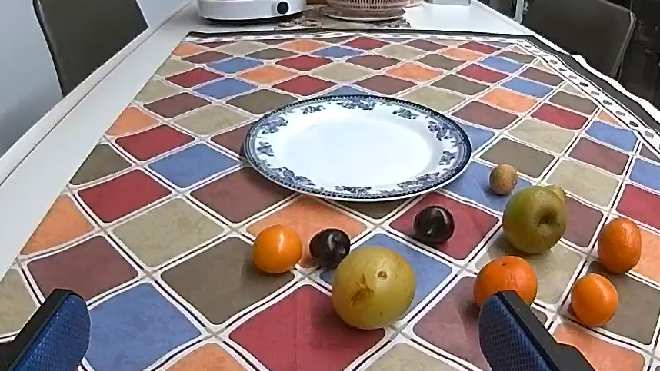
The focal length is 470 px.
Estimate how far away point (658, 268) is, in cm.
27.9
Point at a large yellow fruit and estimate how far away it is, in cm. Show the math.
Position in the image: (372, 283)
Edges: (332, 288), (415, 288)
Size in the image = 415 - 332 = 83 px
Actual size ≈ 4.6 cm
Depth = focal length · actual size / size in the image = 470 · 4.6 / 83 = 26.0 cm
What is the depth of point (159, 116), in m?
0.563
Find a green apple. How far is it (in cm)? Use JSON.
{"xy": [535, 218], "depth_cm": 29.3}
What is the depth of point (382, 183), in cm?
40.4
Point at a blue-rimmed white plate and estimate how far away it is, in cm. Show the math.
Position in the image: (351, 148)
Edges: (244, 147), (470, 147)
Size in the image = 470 - 244 = 226 px
Actual size ≈ 21.8 cm
Depth = focal length · actual size / size in the image = 470 · 21.8 / 226 = 45.3 cm
